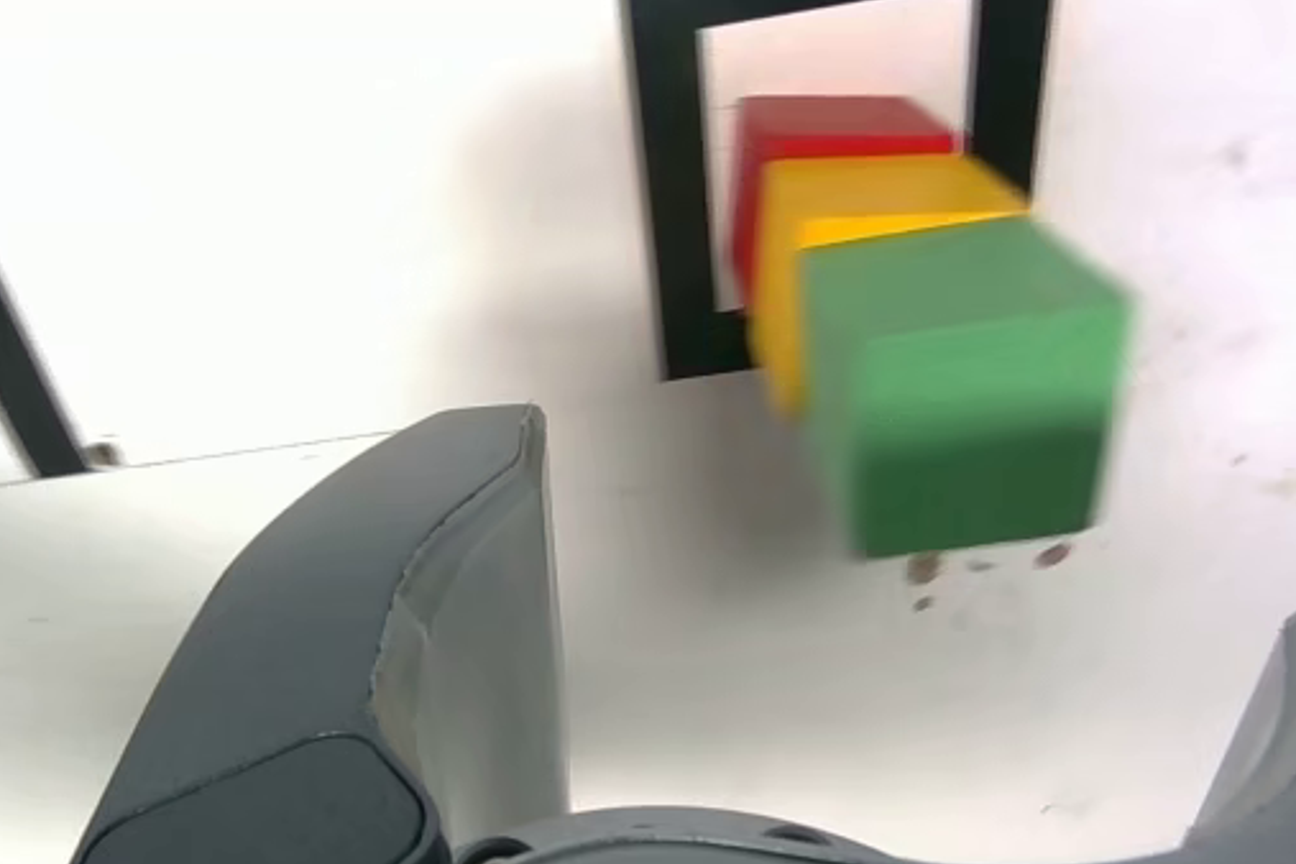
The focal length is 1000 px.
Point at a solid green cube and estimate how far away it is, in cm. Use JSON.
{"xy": [967, 341], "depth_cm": 14.2}
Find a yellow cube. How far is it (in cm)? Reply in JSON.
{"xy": [814, 200], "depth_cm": 18.5}
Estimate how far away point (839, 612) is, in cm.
32.2
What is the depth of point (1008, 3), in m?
0.23
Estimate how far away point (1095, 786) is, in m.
0.36
